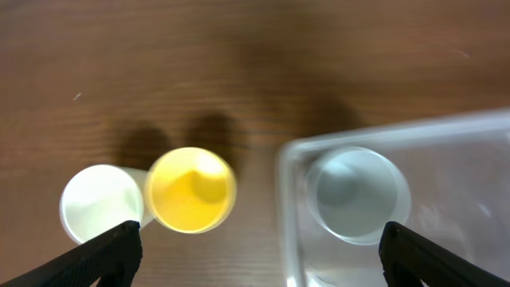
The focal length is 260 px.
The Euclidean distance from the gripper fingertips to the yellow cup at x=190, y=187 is 8.9 inches.
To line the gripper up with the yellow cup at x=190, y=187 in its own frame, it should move 3.1 inches to the left and 4.3 inches down.
